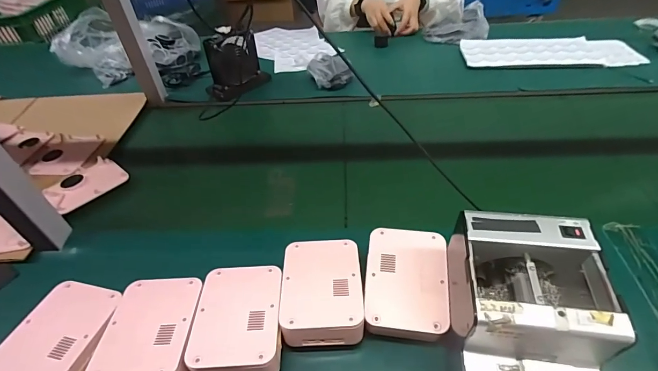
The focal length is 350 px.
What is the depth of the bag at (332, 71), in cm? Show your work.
Edge pixels: (316, 54), (341, 88)
Real size: about 10.9 cm
Size in the image = sqrt((341 - 316)^2 + (88 - 54)^2) = 42 px
Depth = focal length * real size / size in the image = 350 * 10.9 / 42 = 90.8 cm
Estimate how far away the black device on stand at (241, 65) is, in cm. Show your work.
Edge pixels: (217, 32), (242, 93)
Real size: about 16.4 cm
Size in the image = sqrt((242 - 217)^2 + (93 - 32)^2) = 66 px
Depth = focal length * real size / size in the image = 350 * 16.4 / 66 = 87.0 cm
